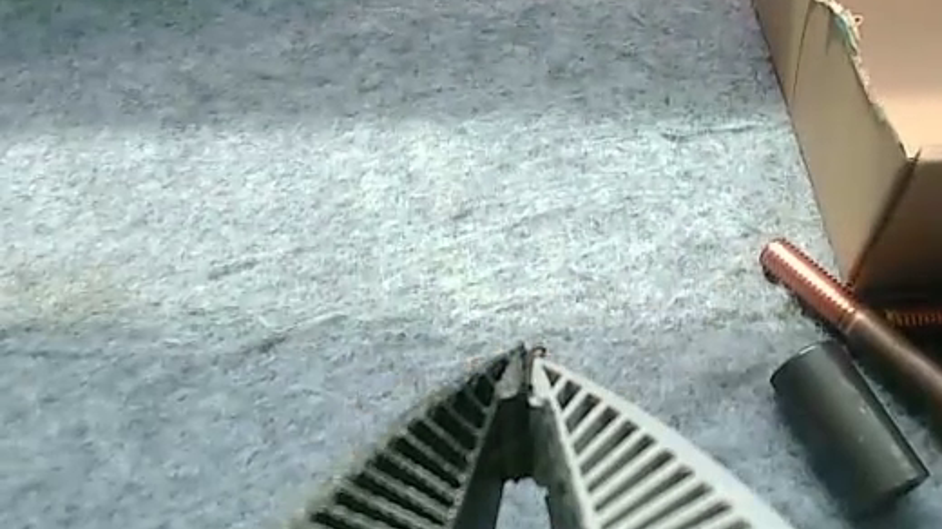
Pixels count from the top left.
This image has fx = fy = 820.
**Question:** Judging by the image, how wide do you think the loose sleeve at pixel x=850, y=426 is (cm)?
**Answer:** Around 1.8 cm across.

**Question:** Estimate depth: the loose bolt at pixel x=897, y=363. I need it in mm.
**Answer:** The camera is 185 mm from the loose bolt at pixel x=897, y=363.

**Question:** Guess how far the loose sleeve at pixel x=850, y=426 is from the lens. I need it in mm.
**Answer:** Roughly 170 mm from the viewpoint.

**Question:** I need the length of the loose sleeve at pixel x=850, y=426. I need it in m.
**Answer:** I'd put the loose sleeve at pixel x=850, y=426 at 0.034 m.

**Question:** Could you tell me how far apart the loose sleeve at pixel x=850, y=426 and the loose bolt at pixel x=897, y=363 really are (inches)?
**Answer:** Best guess: 1.0 in.

